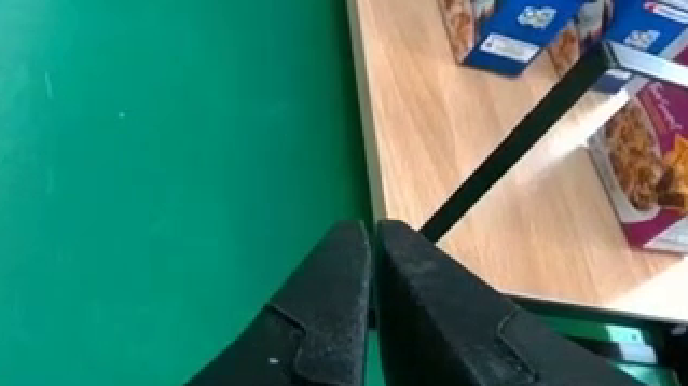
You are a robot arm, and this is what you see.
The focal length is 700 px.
distance to the surface at (682, 348) minus distance to the surface at (494, 249) (centimetres)	6
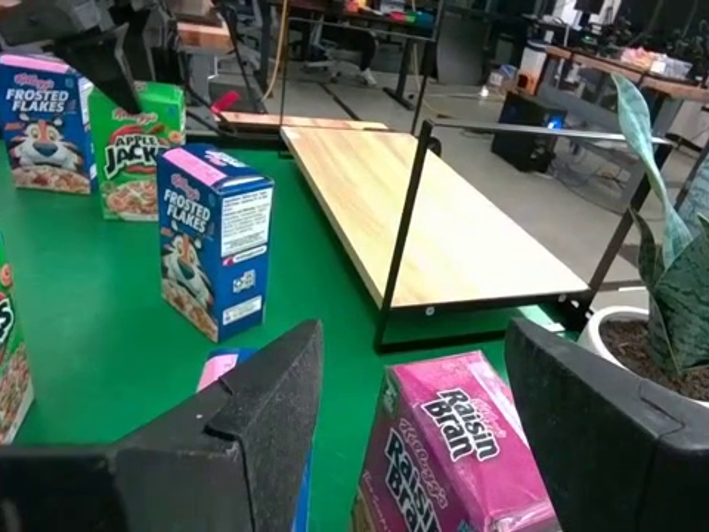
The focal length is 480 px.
distance to the surface at (591, 314) minus distance to the surface at (223, 231) (centimetres)	12
